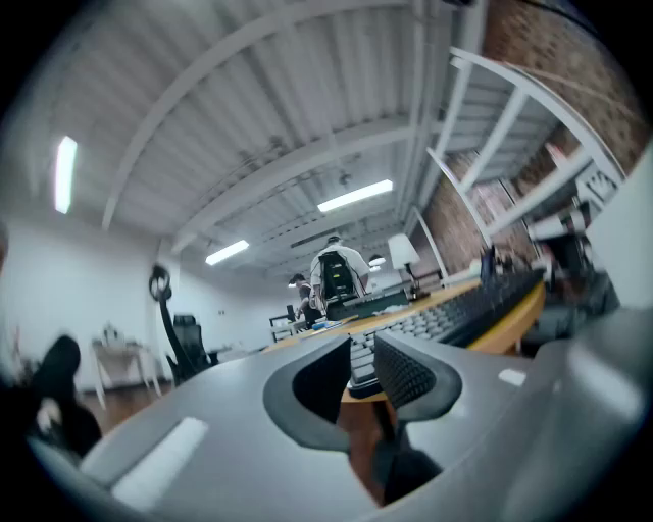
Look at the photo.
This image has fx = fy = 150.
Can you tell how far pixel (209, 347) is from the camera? 2.78 m
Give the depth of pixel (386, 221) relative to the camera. 4.10 m
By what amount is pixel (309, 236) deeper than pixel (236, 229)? 0.71 m
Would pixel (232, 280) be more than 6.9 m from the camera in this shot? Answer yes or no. no
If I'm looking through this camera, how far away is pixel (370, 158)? 2.24 m
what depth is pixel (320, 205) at 2.34 m
